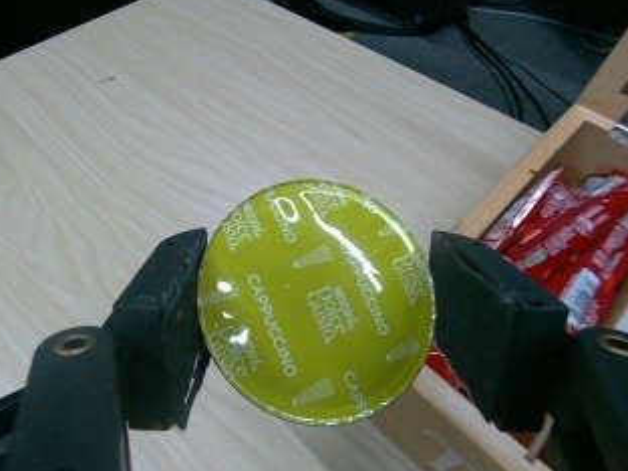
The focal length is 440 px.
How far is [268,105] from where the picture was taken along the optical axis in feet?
1.30

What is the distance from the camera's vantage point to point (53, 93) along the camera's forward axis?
395mm

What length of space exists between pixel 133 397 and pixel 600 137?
0.32 meters

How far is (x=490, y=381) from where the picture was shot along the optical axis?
0.08 meters

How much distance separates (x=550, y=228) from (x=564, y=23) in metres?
1.68

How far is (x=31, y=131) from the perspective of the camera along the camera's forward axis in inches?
14.31

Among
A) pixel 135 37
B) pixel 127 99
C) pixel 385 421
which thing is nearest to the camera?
pixel 385 421

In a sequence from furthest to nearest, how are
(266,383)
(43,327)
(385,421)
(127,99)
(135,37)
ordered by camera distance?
(135,37) → (127,99) → (43,327) → (385,421) → (266,383)

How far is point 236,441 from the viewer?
23.2 cm

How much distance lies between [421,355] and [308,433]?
6.91 inches

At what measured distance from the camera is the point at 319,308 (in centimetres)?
8.3

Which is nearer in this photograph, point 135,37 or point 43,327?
point 43,327

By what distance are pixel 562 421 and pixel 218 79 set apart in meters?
0.41

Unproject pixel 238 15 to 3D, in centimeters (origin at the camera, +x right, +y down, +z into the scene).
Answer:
(-8.6, -25.0, 48.7)

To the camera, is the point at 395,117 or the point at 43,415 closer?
the point at 43,415

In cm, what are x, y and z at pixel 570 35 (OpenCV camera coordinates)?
(84.3, -66.2, 149.7)

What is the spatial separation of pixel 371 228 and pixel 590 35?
1799 millimetres

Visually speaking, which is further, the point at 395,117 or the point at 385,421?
the point at 395,117

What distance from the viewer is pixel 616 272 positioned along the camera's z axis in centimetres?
22.8

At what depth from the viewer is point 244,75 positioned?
0.42 metres

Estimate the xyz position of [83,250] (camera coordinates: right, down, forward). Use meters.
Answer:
(-0.162, 0.011, 0.296)

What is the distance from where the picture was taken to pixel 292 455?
0.755 ft

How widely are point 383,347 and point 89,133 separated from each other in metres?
0.37
